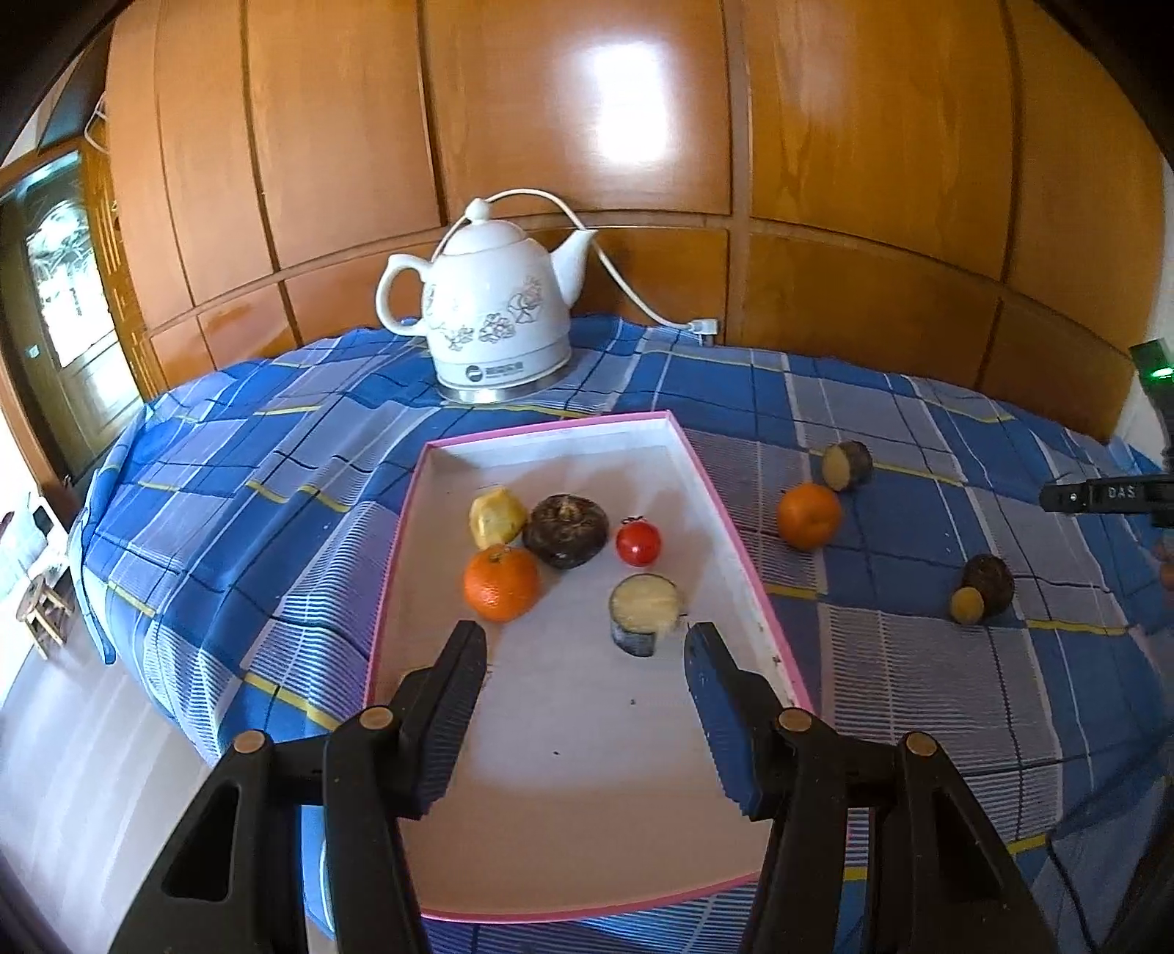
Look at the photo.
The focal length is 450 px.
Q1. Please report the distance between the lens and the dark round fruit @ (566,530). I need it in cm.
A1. Close to 25.3 cm.

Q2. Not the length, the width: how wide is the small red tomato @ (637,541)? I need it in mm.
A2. I'd say 27 mm.

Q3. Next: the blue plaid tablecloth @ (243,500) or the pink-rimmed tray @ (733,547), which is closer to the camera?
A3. Closer: the pink-rimmed tray

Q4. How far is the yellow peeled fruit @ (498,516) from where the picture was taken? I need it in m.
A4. About 0.259 m from the camera.

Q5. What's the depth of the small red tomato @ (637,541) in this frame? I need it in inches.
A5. 9.7 in from the camera.

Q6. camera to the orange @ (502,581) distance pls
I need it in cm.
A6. Its depth is about 21.9 cm.

